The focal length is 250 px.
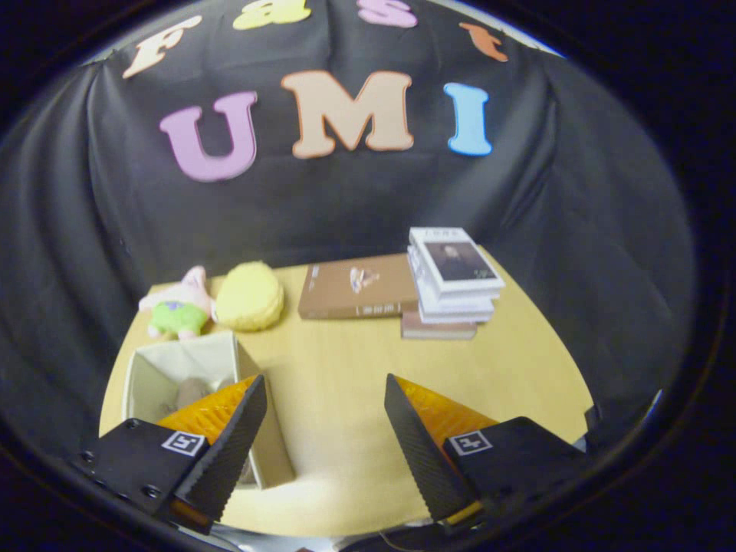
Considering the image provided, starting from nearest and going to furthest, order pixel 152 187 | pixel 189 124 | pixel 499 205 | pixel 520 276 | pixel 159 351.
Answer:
pixel 159 351 → pixel 189 124 → pixel 152 187 → pixel 499 205 → pixel 520 276

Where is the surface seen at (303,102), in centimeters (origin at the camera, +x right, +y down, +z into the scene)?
(-15.4, -55.3, 51.4)

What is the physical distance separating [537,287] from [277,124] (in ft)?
4.209

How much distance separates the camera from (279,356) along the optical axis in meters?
0.462

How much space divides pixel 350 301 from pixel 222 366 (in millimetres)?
294

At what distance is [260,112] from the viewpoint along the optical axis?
19.96 inches

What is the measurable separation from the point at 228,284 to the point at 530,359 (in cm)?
70.7

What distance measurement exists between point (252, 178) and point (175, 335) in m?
0.555

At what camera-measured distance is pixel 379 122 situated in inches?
23.33

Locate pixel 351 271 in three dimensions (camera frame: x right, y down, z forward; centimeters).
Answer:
(-4.0, -1.4, 61.7)

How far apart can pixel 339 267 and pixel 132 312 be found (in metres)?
0.928

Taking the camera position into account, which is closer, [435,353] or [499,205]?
[435,353]

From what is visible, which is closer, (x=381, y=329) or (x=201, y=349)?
(x=201, y=349)

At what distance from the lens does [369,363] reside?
1.504 feet

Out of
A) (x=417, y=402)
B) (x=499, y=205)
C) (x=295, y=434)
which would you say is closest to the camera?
(x=417, y=402)

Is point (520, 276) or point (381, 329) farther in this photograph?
point (520, 276)

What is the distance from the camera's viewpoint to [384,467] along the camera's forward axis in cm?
27.7

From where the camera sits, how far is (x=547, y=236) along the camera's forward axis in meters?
0.907

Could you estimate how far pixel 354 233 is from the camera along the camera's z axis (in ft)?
2.715

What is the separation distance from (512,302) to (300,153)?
744 millimetres

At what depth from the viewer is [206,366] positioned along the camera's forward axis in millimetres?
333

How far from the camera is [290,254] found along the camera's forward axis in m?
0.837

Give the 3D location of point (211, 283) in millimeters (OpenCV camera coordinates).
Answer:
(-485, 22, 679)
